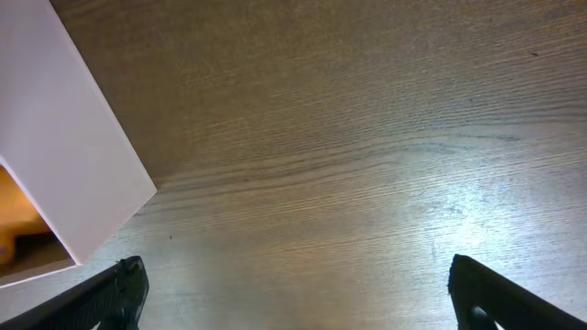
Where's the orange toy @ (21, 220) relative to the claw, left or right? left
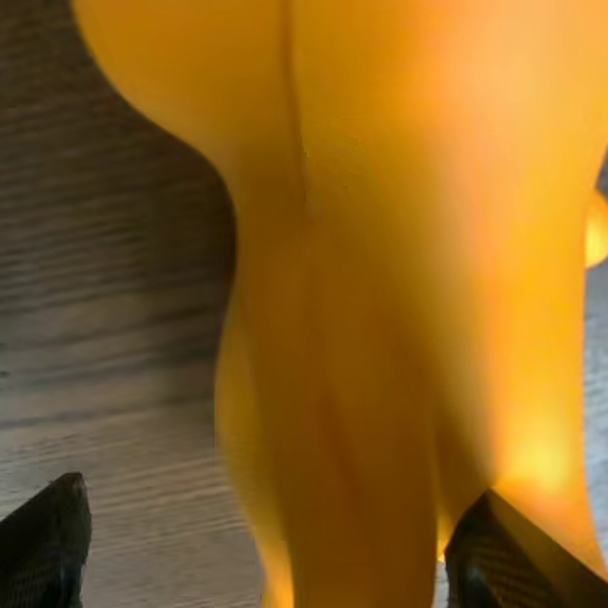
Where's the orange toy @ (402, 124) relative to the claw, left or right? right
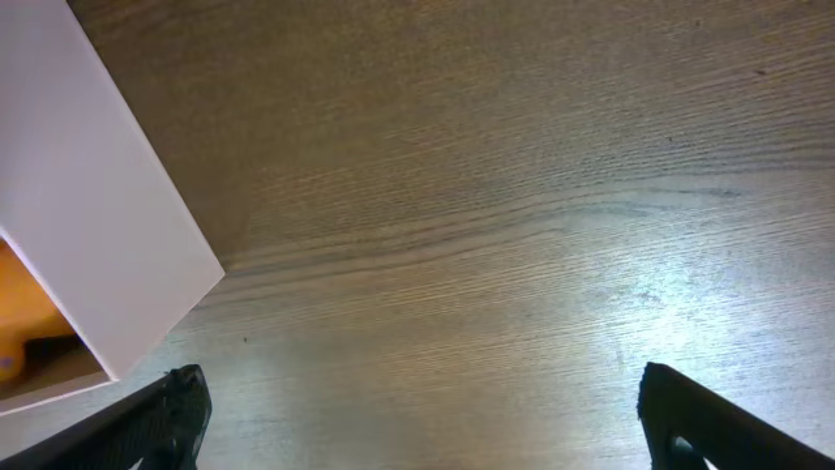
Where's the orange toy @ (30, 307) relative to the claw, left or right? left
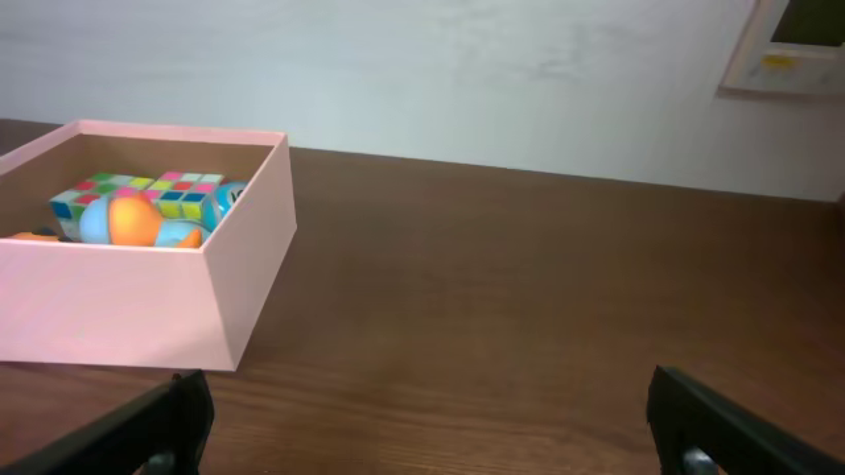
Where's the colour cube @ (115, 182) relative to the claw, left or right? left
